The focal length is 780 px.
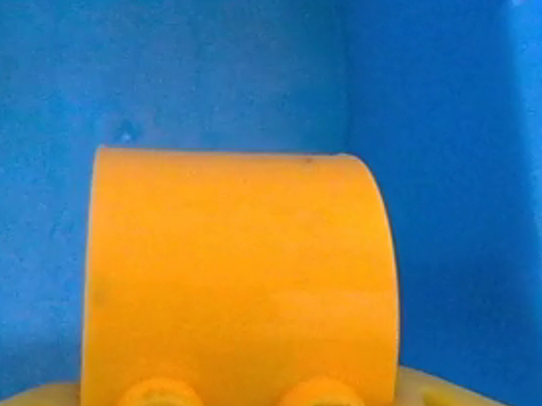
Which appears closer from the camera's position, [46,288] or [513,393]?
[513,393]

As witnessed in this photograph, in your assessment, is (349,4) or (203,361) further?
(349,4)

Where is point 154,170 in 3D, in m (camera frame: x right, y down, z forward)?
(-0.012, -0.003, 0.079)

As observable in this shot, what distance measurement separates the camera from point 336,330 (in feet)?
0.244

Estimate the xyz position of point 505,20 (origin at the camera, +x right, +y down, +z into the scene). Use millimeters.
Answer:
(38, -30, 127)

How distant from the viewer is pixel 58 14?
0.218 m

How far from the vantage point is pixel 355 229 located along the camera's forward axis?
0.077m

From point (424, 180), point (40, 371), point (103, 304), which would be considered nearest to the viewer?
point (103, 304)

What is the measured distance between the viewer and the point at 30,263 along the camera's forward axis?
0.210 metres

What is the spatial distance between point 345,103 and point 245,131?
0.099 ft

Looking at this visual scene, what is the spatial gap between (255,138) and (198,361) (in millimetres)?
152

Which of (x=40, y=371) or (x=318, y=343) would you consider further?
(x=40, y=371)

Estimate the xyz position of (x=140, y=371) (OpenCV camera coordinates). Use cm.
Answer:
(-1.2, 1.5, 7.1)

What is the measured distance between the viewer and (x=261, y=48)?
22.4 centimetres

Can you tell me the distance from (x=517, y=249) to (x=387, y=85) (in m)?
0.073

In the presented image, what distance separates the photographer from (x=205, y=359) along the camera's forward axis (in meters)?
0.072

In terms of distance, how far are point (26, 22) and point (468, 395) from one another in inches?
6.97

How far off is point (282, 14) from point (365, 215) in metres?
0.158

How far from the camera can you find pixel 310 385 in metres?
0.078

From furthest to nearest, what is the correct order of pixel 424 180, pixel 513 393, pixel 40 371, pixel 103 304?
pixel 40 371, pixel 424 180, pixel 513 393, pixel 103 304

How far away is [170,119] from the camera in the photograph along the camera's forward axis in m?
0.219

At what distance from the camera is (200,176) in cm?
7.9

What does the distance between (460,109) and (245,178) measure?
7.9 cm
